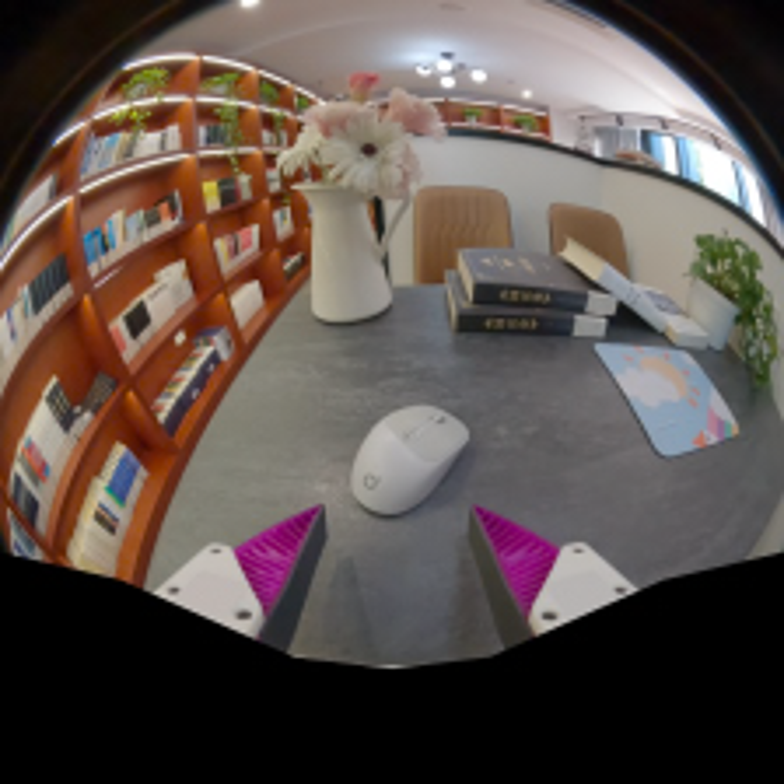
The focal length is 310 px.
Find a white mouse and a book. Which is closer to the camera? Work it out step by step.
White mouse: at (400, 460), depth ≈ 21.2 cm
Book: at (463, 316), depth ≈ 38.4 cm
Compare the depths: 21.2 < 38.4
Answer: white mouse
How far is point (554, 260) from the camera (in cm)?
44.9
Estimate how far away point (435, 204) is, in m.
1.076
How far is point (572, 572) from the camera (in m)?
0.077
